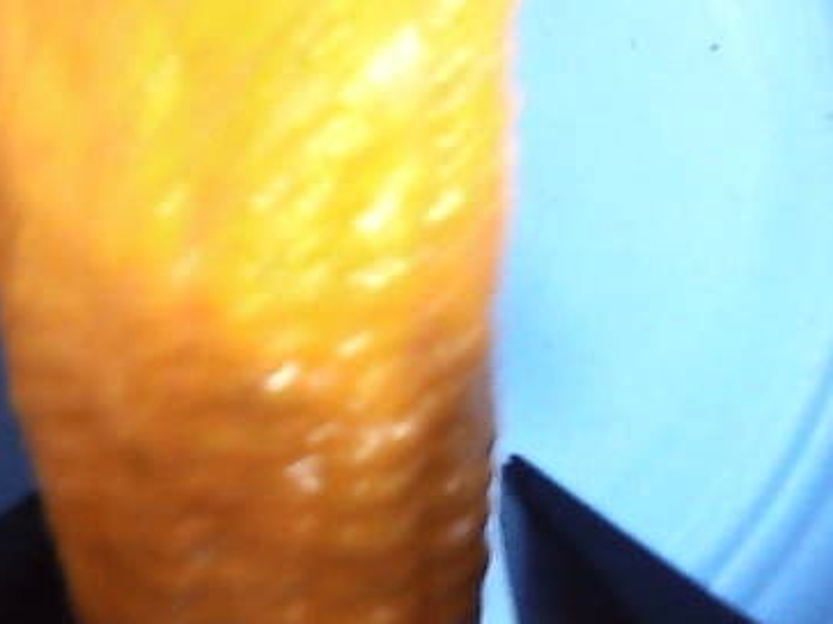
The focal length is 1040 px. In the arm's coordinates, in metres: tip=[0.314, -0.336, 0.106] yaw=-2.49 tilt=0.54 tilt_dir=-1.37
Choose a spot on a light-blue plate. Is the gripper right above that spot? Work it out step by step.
Light-blue plate: at (758, 297)
Spot straight below the gripper: (308, 490)
Gap right in the picture ~ 0.083 m
Gap up in the picture ~ 0.026 m
Picture right, in the arm's axes = (cos(yaw), sin(yaw)) = (cos(-2.49), sin(-2.49)) = (-0.795, -0.606)
Picture up, in the arm's axes = (-sin(yaw), cos(yaw)) = (0.606, -0.795)
Move = gap right * picture right + gap up * picture up = 0.083 * (-0.795, -0.606) + 0.026 * (0.606, -0.795) = (-0.050, -0.071) m
Goal = tip + move = (0.314, -0.336) + (-0.050, -0.071) = (0.264, -0.407) m
Length of the move = sqrt((-0.050)**2 + (-0.071)**2) = 0.087 m
Lined up (within 0.02 m)? 0.087 >= 0.02, so no
